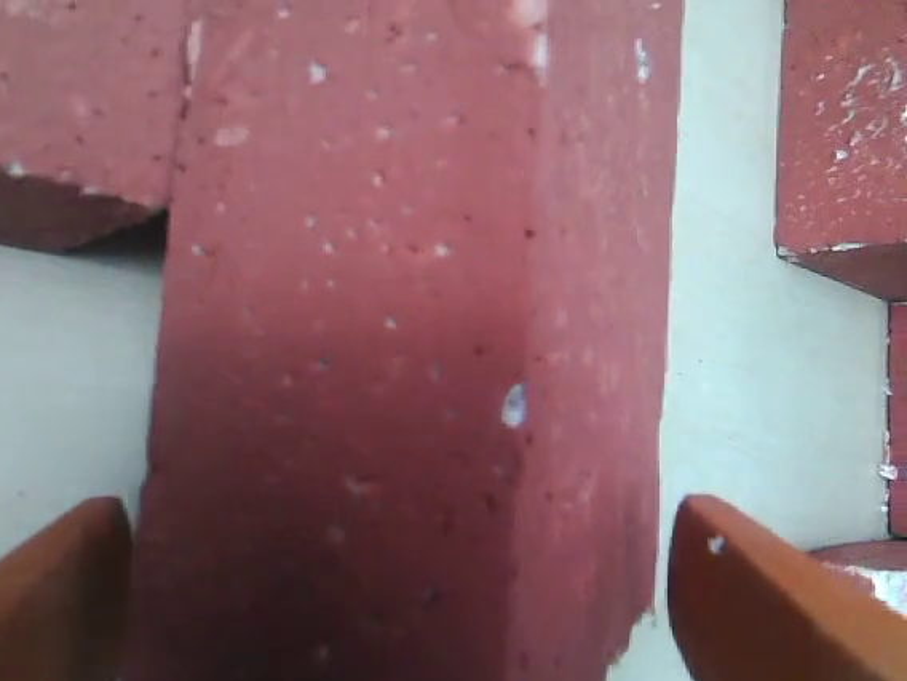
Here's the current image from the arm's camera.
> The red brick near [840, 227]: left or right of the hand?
Looks like right.
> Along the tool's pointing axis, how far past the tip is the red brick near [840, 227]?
21.9 cm forward.
